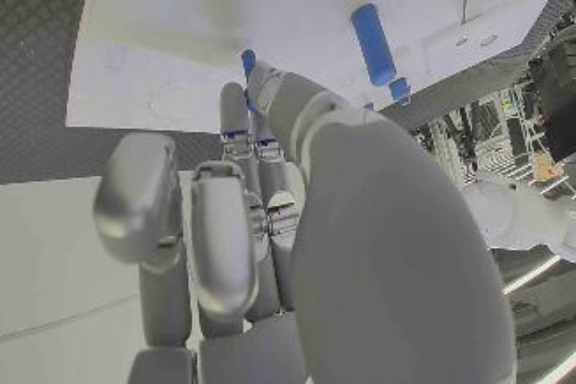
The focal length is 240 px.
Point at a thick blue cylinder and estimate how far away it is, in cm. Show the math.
Pixel: (377, 55)
Edge pixels: (362, 8), (386, 83)
Apparent size = sqrt((386 - 362)^2 + (83 - 8)^2) = 79 px
Physical size ≈ 4.0 cm
Distance from the camera = focal length * physical size / apparent size = 240 * 4.0 / 79 = 12.2 cm
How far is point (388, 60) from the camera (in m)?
0.12
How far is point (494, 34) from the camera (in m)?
0.21
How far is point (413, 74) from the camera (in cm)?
26.6
